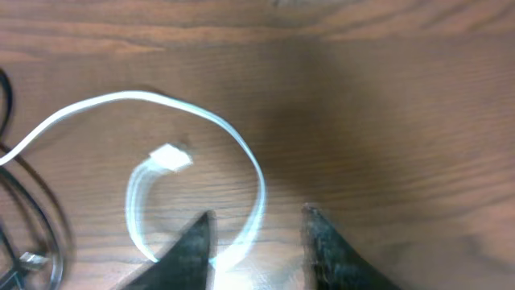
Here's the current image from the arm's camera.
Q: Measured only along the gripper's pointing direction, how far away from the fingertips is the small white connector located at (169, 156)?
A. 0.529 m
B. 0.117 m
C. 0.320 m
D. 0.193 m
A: B
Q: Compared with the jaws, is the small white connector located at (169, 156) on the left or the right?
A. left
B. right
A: A
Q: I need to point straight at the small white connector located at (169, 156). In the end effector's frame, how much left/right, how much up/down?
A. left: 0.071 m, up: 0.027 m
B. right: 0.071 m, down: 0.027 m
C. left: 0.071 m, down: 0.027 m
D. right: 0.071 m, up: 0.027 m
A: C
